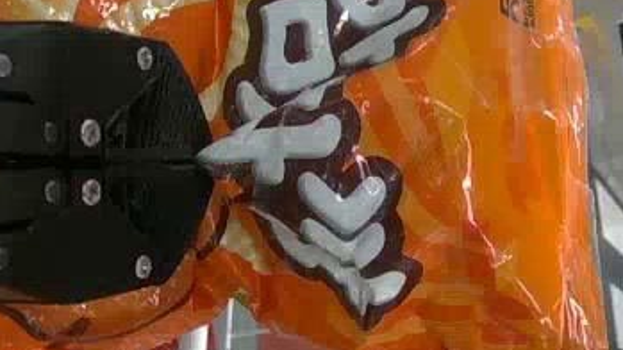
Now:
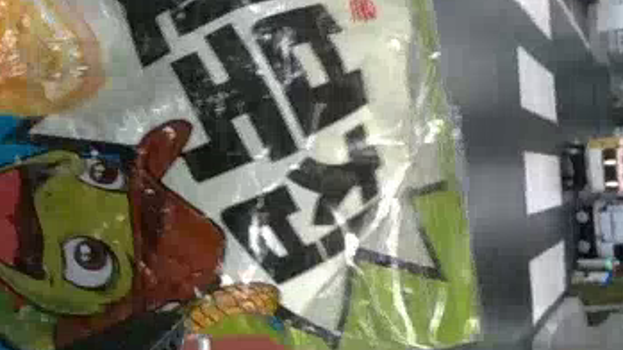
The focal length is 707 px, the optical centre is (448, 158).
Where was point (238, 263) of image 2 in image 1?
out of view
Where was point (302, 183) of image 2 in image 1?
out of view
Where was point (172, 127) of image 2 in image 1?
out of view
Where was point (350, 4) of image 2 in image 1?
out of view
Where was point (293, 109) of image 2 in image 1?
out of view
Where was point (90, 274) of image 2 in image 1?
out of view
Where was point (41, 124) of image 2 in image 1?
out of view
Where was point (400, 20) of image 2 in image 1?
out of view
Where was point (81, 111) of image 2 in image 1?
out of view
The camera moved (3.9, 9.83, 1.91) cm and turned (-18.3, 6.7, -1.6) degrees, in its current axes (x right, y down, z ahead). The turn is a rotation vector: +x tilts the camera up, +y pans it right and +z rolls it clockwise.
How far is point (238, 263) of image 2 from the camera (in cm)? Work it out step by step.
Match in image 1: out of view, so can't triangulate
Estimated depth ~ 19.0 cm
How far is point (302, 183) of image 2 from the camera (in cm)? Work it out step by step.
Match in image 1: out of view, so can't triangulate
Estimated depth ~ 19.9 cm
